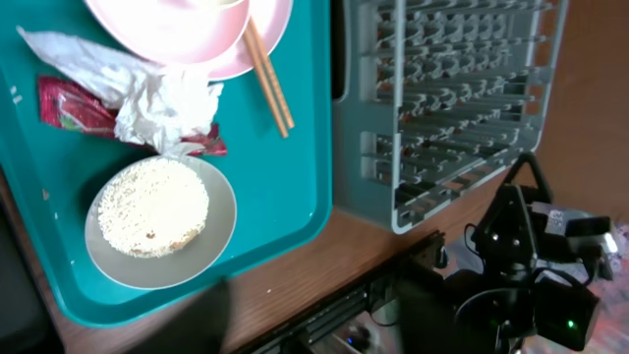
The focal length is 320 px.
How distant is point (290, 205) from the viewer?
1.334 ft

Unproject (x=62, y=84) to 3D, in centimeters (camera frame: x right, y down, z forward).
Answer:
(-18.1, -6.7, 22.6)

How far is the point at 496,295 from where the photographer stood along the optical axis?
429mm

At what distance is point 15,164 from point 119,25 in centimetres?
12.3

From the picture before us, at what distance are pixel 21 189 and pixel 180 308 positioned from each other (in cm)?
18.7

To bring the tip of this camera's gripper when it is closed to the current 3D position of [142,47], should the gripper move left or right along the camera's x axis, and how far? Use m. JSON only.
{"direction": "left", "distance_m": 0.124}

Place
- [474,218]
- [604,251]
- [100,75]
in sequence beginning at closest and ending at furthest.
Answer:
[100,75] → [604,251] → [474,218]

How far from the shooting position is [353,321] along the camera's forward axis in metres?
0.531

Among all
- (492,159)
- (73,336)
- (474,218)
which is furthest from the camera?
(474,218)

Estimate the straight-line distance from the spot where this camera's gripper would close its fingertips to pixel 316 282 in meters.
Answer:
0.401

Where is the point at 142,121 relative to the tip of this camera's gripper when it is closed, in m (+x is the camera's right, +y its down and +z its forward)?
(-0.119, -0.073, 0.125)

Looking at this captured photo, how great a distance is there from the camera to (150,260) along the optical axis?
29.6 cm

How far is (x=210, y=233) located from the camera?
1.041 feet

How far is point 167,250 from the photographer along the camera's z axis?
30.4cm

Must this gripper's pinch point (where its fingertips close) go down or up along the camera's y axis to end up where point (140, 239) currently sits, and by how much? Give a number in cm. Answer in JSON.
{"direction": "down", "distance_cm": 2.1}

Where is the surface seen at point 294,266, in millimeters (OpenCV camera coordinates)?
(-30, 122, 441)

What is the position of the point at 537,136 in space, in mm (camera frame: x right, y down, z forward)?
(465, -88, 665)

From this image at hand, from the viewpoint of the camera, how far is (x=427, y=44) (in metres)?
0.477

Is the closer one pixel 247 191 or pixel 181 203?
pixel 181 203

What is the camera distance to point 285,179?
0.392 meters

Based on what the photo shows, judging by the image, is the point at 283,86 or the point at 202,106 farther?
the point at 283,86

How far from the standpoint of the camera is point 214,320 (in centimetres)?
7.6

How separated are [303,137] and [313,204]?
0.309 ft

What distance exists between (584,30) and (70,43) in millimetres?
973

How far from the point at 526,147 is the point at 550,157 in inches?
9.62

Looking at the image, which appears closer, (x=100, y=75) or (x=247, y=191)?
(x=100, y=75)

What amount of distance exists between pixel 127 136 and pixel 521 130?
73.7cm
